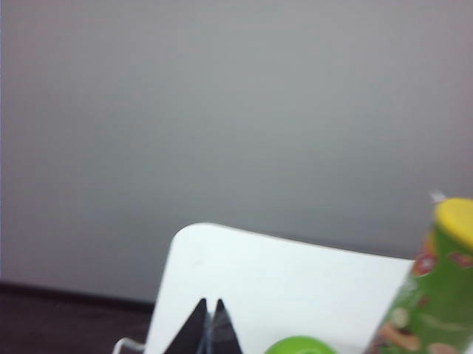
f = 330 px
Question: How far is the can near (436, 288) from my fingertips? Tell me briefly.
Answer: 22.6 centimeters from the fingertips.

